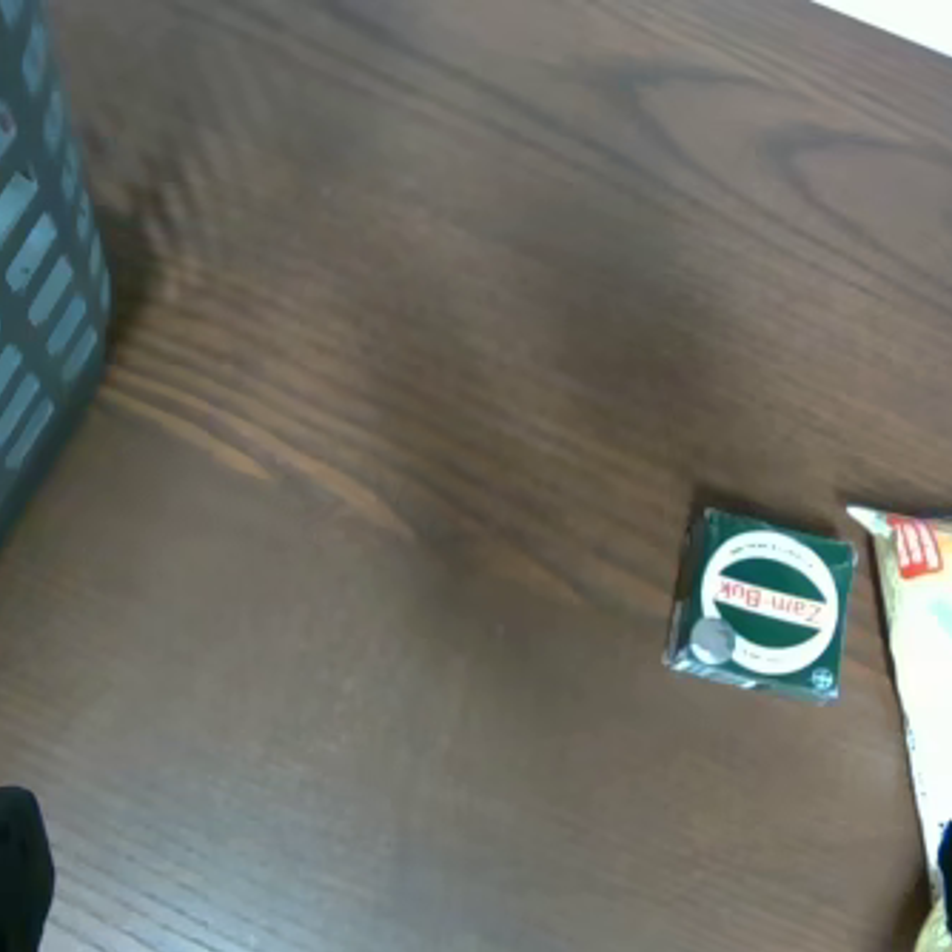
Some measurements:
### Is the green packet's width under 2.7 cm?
Nope

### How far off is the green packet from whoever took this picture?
It's 35.9 cm away.

